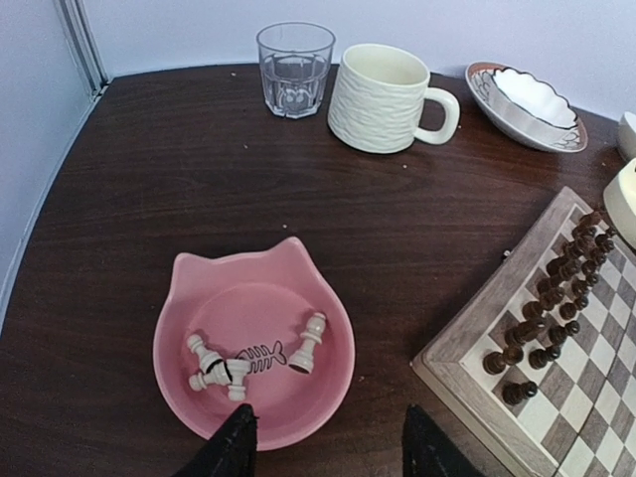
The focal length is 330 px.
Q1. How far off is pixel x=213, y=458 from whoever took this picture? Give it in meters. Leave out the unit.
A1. 0.062

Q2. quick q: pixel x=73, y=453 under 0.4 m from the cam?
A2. yes

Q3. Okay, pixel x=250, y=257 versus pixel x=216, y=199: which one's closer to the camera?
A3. pixel x=250, y=257

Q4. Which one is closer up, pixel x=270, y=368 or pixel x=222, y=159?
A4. pixel x=270, y=368

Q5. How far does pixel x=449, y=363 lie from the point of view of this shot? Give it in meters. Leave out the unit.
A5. 0.211

